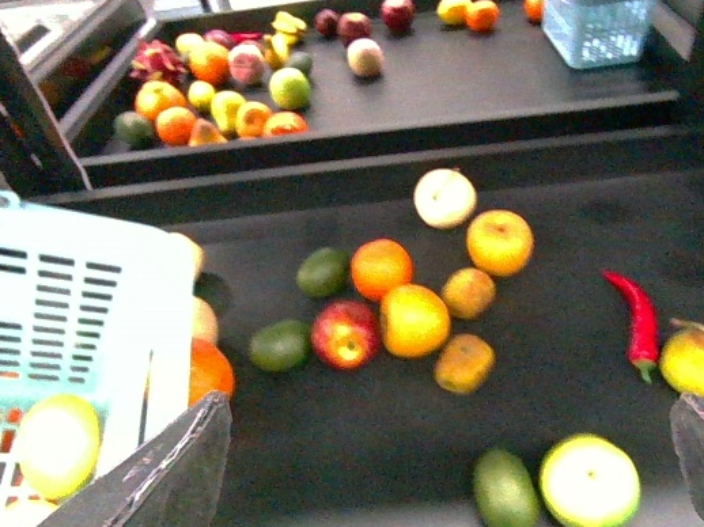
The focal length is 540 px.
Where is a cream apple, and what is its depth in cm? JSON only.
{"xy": [443, 197], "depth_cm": 78.3}
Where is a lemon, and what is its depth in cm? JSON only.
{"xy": [56, 443], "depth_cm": 41.9}
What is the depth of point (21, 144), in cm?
84.7
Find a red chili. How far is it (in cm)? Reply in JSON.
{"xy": [642, 322], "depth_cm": 62.3}
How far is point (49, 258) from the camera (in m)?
0.405
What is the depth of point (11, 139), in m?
0.829
